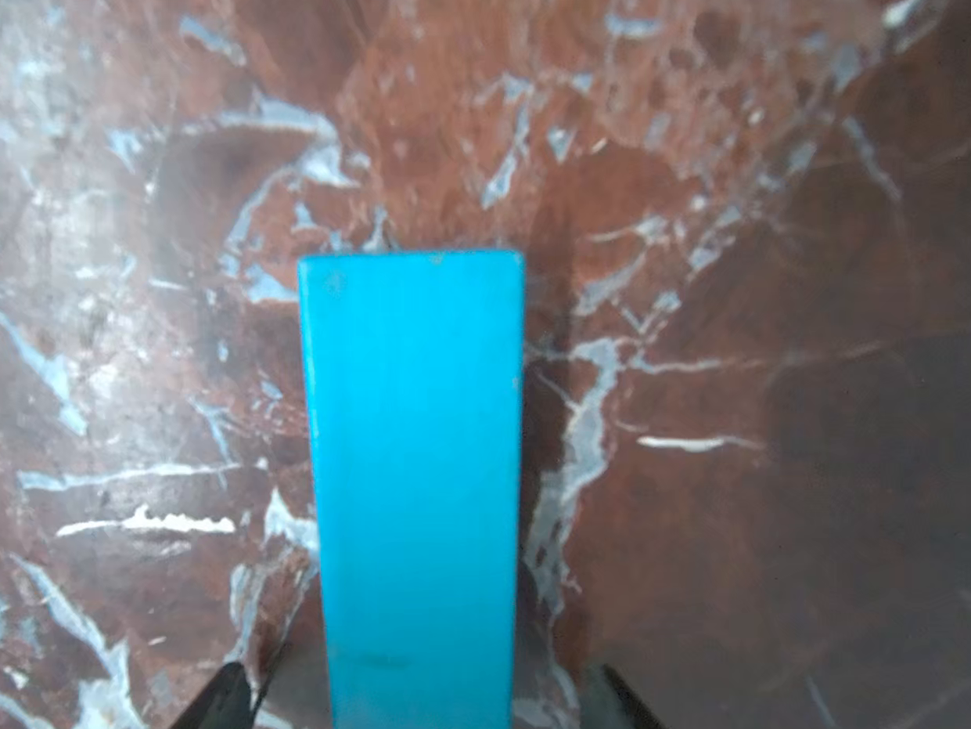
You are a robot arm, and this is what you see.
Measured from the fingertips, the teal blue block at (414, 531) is 3.7 cm away.
